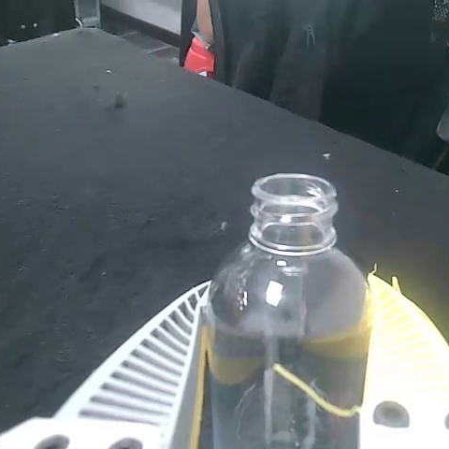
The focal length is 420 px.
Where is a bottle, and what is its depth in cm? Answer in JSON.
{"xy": [288, 306], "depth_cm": 9.8}
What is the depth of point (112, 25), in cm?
192.2
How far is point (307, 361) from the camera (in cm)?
9.7
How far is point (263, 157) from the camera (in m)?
0.378
